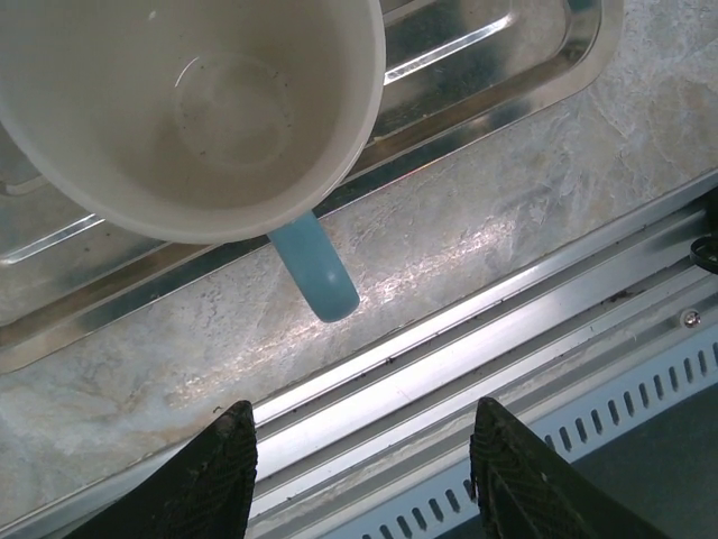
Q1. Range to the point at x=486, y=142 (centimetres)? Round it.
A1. Roughly 22 cm

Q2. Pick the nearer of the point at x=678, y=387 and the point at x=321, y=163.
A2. The point at x=321, y=163

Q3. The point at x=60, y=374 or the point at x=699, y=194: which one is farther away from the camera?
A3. The point at x=699, y=194

